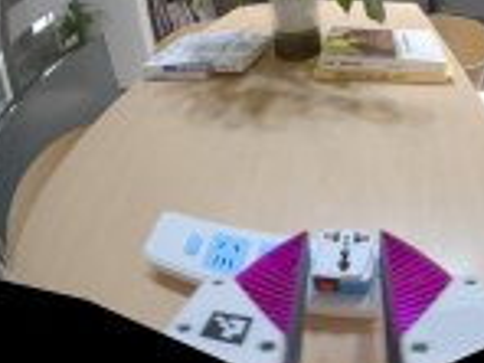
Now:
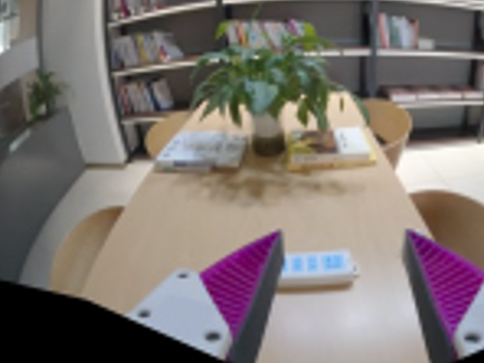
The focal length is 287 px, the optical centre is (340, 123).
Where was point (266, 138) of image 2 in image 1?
[292, 35]
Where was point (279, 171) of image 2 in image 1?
[302, 80]
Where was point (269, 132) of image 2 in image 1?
[297, 26]
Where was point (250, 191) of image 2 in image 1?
[247, 105]
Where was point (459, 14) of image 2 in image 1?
out of view
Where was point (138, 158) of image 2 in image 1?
hidden
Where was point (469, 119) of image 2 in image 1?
out of view
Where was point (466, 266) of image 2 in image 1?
on the gripper
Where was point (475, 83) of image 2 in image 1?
out of view
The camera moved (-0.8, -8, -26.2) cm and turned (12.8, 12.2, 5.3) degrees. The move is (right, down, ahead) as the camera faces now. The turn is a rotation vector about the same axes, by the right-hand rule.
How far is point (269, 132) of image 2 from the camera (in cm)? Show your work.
Same point in image 1: (297, 26)
Lens distortion: too large to triangulate
Estimated depth ≈ 75.8 cm
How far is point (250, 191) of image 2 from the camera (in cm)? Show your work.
Same point in image 1: (247, 105)
Lens distortion: too large to triangulate
Estimated depth ≈ 62.6 cm
